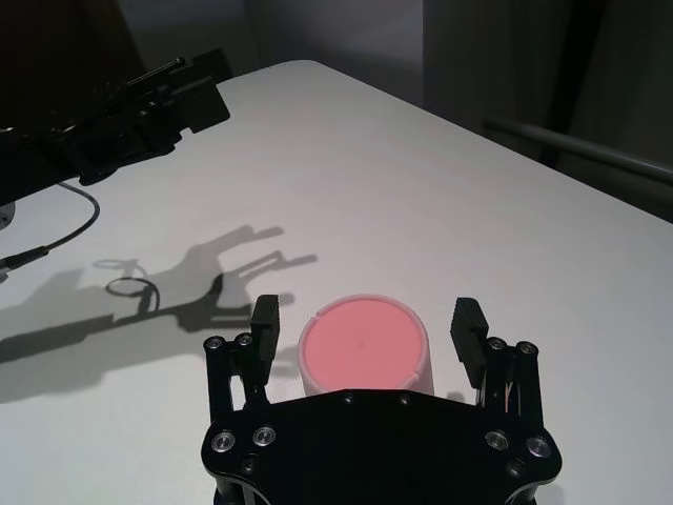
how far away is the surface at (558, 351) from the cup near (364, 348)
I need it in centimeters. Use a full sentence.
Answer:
The actual distance between the cup near (364, 348) and the surface at (558, 351) is close to 14.6 centimeters.
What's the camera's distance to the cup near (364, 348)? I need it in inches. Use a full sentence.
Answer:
The estimated depth of the cup near (364, 348) from the camera is 6.4 inches.
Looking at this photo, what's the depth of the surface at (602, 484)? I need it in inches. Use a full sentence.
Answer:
Measured from the camera, the surface at (602, 484) is 7.6 inches away.
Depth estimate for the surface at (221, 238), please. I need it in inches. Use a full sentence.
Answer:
From where the picture was taken, the surface at (221, 238) is about 14.3 inches away.
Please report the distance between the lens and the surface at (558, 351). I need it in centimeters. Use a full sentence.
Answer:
The distance between the lens and the surface at (558, 351) is 24.3 centimeters.
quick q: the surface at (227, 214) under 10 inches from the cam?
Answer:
no
